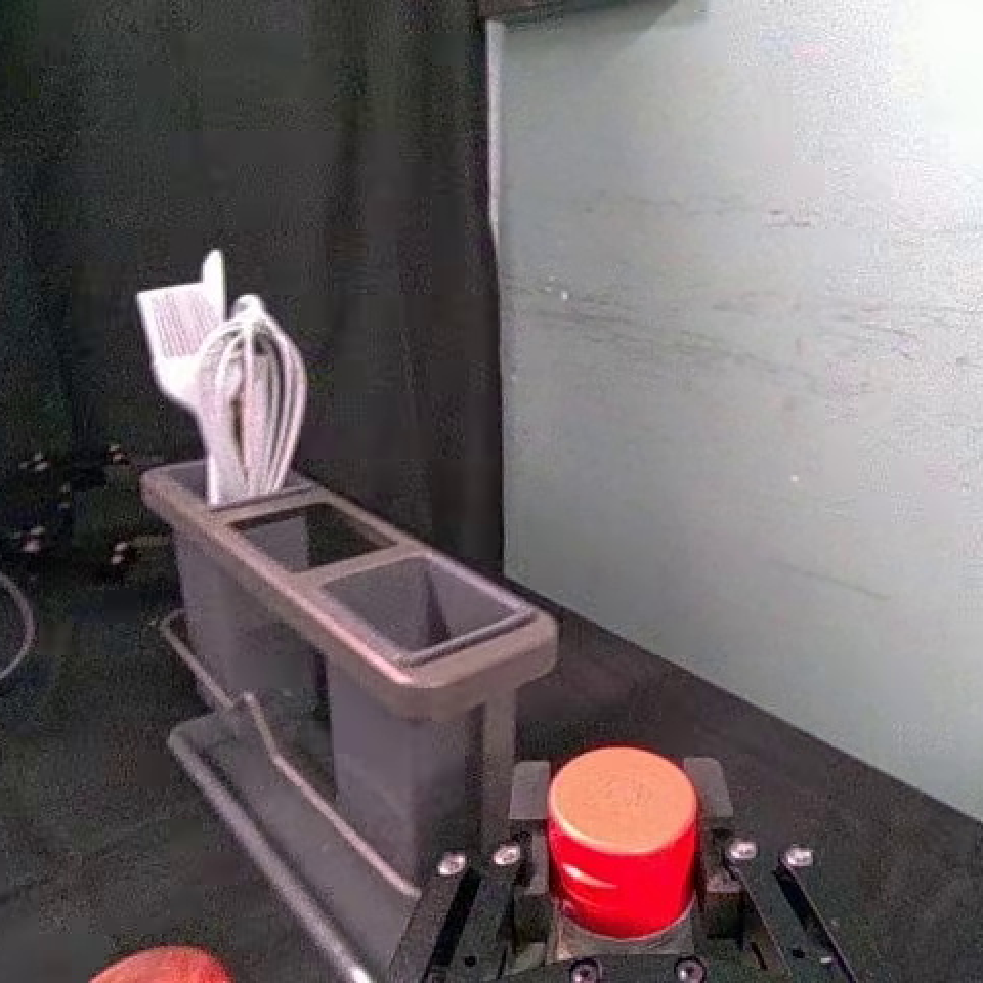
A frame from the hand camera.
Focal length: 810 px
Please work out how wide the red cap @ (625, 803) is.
approximately 0.9 inches
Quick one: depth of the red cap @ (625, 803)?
approximately 5.1 inches
